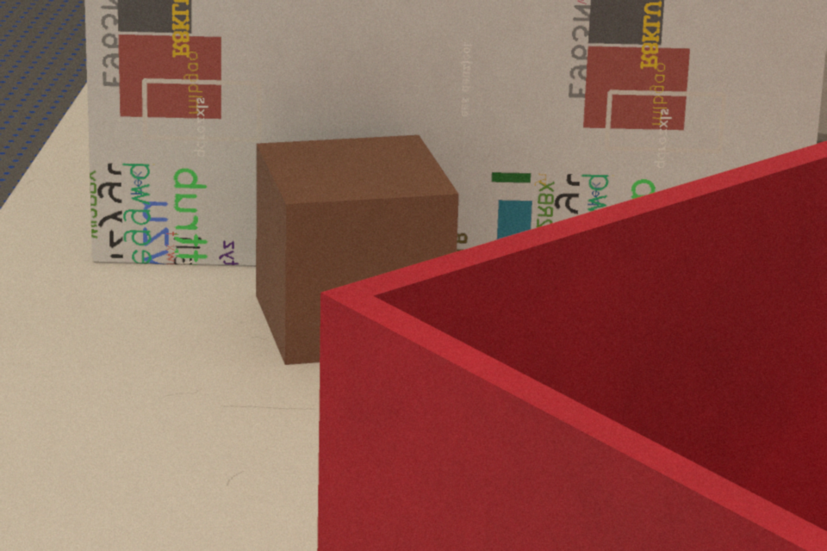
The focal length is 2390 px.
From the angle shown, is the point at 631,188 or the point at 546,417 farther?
the point at 631,188

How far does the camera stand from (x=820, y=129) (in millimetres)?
755

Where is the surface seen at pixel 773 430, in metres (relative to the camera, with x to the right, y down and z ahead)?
(0.062, 0.027, 0.415)

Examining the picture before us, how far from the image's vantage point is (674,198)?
38.0 centimetres

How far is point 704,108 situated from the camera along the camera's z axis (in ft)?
2.09

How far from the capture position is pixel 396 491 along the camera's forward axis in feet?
1.11

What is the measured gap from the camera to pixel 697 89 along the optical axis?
2.082 ft

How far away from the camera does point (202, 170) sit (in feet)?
2.11

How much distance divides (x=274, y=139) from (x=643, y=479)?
35.4 centimetres

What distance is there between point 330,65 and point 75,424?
12.6 centimetres

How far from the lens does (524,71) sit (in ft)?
2.08

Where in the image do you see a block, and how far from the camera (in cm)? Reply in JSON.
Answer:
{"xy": [342, 224], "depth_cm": 58.7}

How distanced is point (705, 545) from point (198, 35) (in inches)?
14.25

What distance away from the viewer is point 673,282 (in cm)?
38.4

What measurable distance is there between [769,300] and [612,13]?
0.773 feet

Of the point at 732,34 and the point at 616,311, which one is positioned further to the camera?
the point at 732,34

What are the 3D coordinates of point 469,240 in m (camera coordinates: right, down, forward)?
(0.015, -0.009, 0.651)

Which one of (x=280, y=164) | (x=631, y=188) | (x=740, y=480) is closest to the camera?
(x=740, y=480)
